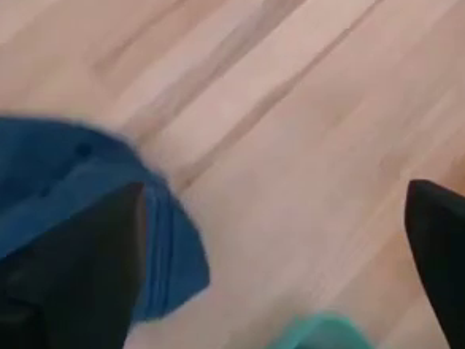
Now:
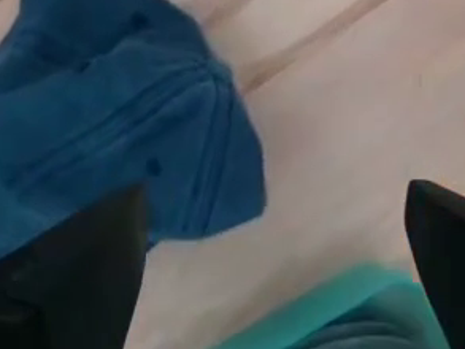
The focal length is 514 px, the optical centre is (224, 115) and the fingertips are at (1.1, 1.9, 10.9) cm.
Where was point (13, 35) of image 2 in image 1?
out of view
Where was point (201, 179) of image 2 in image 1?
[156, 261]
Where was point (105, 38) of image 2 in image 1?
[59, 168]
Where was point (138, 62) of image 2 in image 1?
[91, 181]
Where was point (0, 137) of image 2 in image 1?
out of view
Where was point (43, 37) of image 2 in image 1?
[6, 175]
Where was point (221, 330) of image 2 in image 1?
out of view
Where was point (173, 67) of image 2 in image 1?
[119, 181]
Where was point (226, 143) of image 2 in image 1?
[171, 234]
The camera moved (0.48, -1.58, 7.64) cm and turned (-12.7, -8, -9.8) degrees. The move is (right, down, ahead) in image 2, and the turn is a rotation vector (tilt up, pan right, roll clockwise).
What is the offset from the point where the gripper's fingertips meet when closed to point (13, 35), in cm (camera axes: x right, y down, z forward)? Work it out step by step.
Same point in image 1: out of view, so can't triangulate
Estimated depth ~ 30.7 cm
Right of the camera = (x - centre x) * depth / focal length = (13 - 224) * 30.7 / 514 = -12.6 cm
Down from the camera = (y - centre y) * depth / focal length = (35 - 115) * 30.7 / 514 = -4.8 cm
Offset = (right, down, depth) - fingertips = (-12.6, -4.8, 30.7) - (1.1, 1.9, 10.9) = (-13.7, -6.7, 19.8) cm
Would the fingertips close on that exact spot? no
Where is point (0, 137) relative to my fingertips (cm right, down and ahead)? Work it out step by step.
Same point in image 1: out of view, so can't triangulate
Estimated depth ~ 27.4 cm
Right of the camera = (x - centre x) * depth / focal length = (0 - 224) * 27.4 / 514 = -11.9 cm
Down from the camera = (y - centre y) * depth / focal length = (137 - 115) * 27.4 / 514 = 1.2 cm
Offset = (right, down, depth) - fingertips = (-11.9, 1.2, 27.4) - (1.1, 1.9, 10.9) = (-13.0, -0.7, 16.5) cm
Would the fingertips close on that exact spot? no
